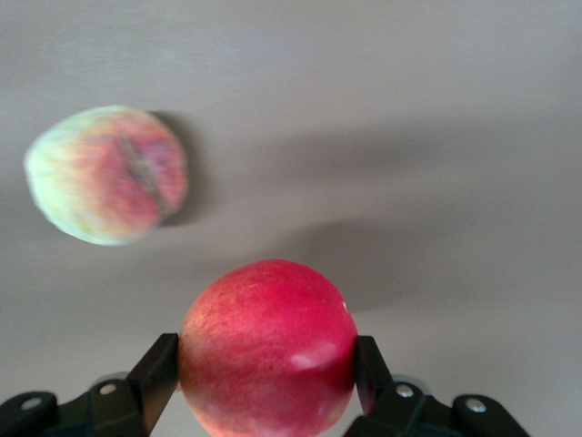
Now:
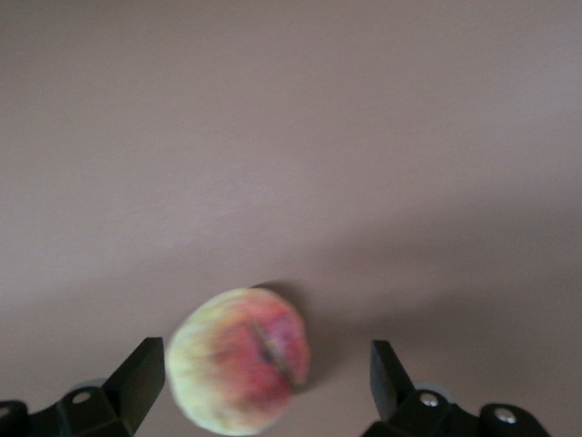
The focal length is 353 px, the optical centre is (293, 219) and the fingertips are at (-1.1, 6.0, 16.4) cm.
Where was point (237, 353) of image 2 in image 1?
[101, 162]
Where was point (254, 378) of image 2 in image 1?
[119, 190]
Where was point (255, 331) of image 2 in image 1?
[124, 147]
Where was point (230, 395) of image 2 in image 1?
[91, 201]
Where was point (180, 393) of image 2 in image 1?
[39, 194]
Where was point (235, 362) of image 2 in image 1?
[98, 171]
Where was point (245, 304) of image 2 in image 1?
[118, 119]
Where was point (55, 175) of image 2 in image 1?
out of view
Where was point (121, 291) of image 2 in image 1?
out of view
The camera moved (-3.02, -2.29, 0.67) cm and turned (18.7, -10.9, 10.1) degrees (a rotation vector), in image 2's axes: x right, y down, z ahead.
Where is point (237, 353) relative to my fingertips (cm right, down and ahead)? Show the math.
Same point in image 1: (101, 162)
Lens distortion: small
With the camera's turn undone = (101, 162) rotated by (-18.7, 10.9, -10.1) degrees = (182, 305)
Shift in x = 182 - 237 = -55 px
Pixels from centre = 182 - 293 = -111 px
Depth = (focal length × move right - pixels from centre × move ahead) / shift = (353 × (-3.02) - (-111) × 0.67) / (-55) = (-1066.06 - (-74.37)) / (-55) = -991.69 / (-55) = 18.0 cm
Right of the camera = (x - centre x) × depth / focal length = (237 - 293) × 18.0 / 353 = -2.9 cm
Down from the camera = (y - centre y) × depth / focal length = (353 - 219) × 18.0 / 353 = 6.8 cm
Offset = (right, down, depth) - fingertips = (-2.9, 6.8, 18.0) - (-1.1, 6.0, 16.4) = (-1.8, 0.8, 1.6) cm
Between the fingers? no
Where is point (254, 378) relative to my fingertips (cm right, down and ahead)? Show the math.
Same point in image 1: (119, 190)
Lens distortion: small
With the camera's turn undone = (119, 190) rotated by (-18.7, 10.9, -10.1) degrees = (199, 329)
Shift in x = 199 - 254 = -55 px
Pixels from centre = 199 - 293 = -94 px
Depth = (focal length × move right - pixels from centre × move ahead) / shift = (353 × (-3.02) - (-94) × 0.67) / (-55) = (-1066.06 - (-62.98)) / (-55) = -1003.08 / (-55) = 18.2 cm
Right of the camera = (x - centre x) × depth / focal length = (254 - 293) × 18.2 / 353 = -2.0 cm
Down from the camera = (y - centre y) × depth / focal length = (378 - 219) × 18.2 / 353 = 8.2 cm
Offset = (right, down, depth) - fingertips = (-2.0, 8.2, 18.2) - (-1.1, 6.0, 16.4) = (-0.9, 2.2, 1.8) cm
Between the fingers? no
